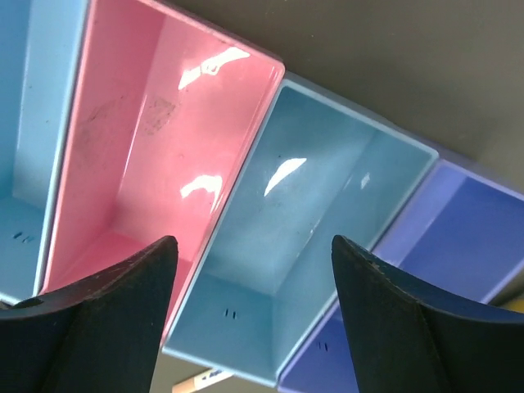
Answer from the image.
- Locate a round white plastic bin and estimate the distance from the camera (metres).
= Round white plastic bin not visible
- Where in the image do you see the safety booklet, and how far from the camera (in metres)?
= Not in this picture
